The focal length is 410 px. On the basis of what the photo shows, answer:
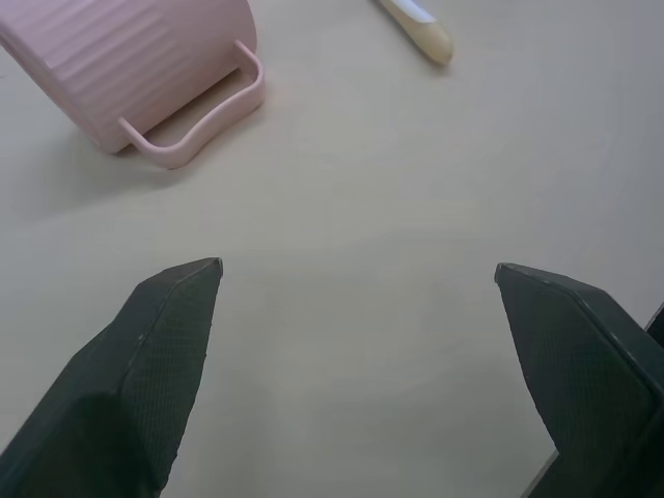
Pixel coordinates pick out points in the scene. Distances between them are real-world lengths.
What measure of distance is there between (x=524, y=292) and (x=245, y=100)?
150 millimetres

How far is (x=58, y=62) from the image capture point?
5.78 inches

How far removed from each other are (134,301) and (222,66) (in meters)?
0.151

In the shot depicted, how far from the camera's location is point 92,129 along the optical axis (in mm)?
167

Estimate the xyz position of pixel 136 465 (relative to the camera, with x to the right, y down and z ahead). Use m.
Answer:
(-0.029, 0.032, 0.061)

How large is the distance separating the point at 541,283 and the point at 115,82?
167 millimetres

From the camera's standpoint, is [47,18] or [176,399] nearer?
[176,399]

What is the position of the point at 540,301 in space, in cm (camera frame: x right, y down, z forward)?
(4.2, 1.0, 8.1)

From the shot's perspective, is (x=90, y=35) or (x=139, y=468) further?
(x=90, y=35)

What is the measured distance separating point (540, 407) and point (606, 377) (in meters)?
0.020

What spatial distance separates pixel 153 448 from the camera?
2.47 inches

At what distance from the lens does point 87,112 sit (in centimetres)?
16.0

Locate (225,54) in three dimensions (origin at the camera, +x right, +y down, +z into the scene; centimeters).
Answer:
(-4.8, -8.9, 18.3)

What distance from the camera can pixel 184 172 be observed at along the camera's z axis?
0.189 m

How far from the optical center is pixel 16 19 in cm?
13.8

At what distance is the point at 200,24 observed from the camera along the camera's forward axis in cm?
16.6

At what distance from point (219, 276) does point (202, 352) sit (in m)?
0.020

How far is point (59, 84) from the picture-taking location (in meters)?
0.150

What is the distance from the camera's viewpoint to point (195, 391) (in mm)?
81

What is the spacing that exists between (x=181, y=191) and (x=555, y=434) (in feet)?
0.541
